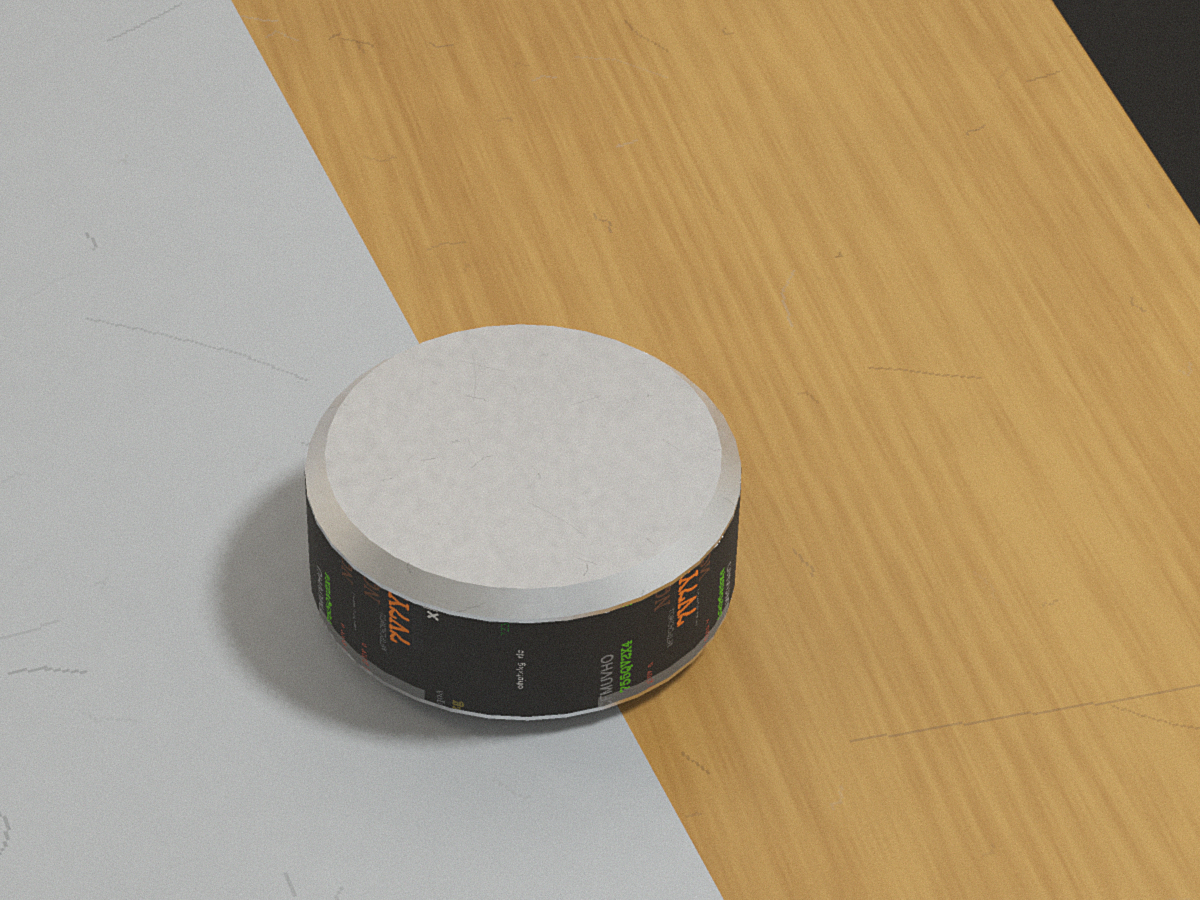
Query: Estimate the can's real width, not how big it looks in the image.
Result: Approx. 83 mm.
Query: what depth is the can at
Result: Approx. 637 mm.
